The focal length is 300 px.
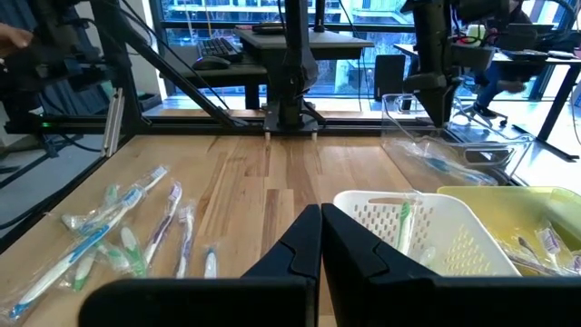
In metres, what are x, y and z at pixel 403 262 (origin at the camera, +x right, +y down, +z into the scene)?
(0.023, 0.021, 0.063)

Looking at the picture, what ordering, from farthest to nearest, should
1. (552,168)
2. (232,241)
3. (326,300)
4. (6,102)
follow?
(552,168)
(6,102)
(232,241)
(326,300)

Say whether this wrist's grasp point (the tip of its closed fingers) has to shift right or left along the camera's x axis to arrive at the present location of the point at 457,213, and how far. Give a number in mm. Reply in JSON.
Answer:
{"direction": "right", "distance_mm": 168}

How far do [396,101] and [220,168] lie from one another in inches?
16.22

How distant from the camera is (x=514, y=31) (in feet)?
7.273

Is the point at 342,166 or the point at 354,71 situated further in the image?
the point at 354,71

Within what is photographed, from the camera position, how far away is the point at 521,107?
3485mm

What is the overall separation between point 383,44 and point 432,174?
3358 mm

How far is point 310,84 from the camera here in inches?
25.23

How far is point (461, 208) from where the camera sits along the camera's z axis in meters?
0.321

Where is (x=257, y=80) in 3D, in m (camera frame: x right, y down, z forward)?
(-0.139, -0.294, 1.045)

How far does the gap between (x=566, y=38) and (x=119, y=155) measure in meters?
3.356

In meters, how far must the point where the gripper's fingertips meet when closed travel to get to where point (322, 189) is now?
0.392

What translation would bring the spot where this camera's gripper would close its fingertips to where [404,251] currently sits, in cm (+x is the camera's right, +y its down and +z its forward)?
(9.3, 6.6, 17.3)

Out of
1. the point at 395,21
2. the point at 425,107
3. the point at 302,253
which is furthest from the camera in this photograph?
the point at 395,21

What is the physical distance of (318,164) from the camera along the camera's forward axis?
571 mm

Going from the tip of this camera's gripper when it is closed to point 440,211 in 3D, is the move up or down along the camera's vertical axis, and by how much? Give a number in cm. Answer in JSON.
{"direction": "down", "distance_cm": 3.7}

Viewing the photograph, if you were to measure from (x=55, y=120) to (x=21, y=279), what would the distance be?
1.624 ft

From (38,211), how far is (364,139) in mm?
604

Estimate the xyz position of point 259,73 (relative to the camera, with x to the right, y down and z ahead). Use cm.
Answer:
(-13.0, -31.5, 102.9)

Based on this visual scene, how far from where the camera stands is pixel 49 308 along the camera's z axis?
0.293 meters

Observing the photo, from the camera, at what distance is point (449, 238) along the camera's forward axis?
1.099ft

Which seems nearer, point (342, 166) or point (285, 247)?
point (285, 247)

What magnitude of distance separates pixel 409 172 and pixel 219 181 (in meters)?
0.348

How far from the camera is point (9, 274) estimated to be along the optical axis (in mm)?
326

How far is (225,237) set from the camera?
38.9 cm
